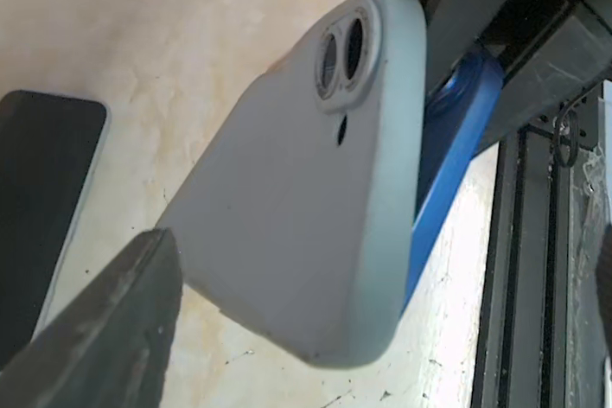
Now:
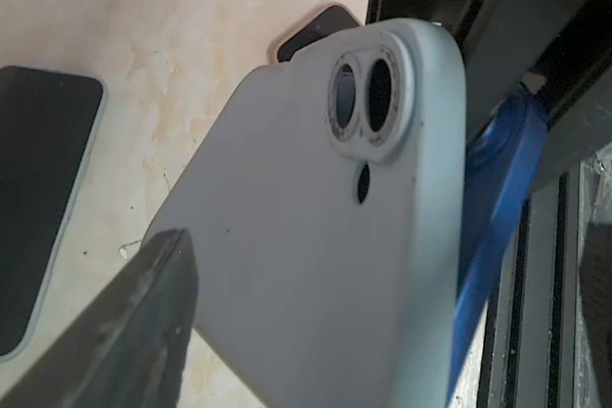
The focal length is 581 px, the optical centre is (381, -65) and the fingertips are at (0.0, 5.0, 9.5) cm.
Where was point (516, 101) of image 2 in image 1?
[475, 58]
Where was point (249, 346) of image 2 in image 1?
[238, 282]
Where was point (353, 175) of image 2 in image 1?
[334, 128]
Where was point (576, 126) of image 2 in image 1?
[531, 82]
